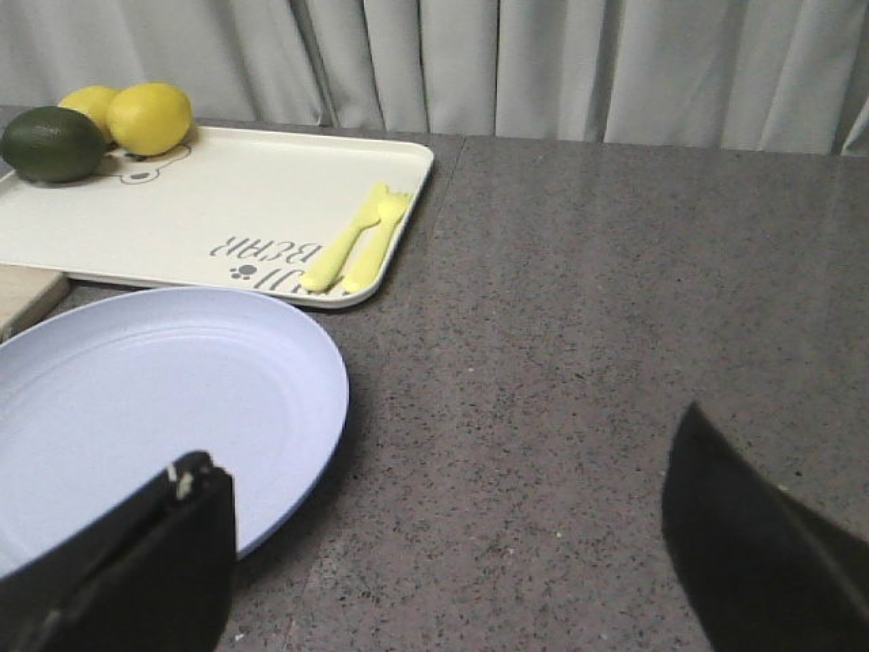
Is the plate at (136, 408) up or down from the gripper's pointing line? down
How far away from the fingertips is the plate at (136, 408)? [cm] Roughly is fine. 33 centimetres
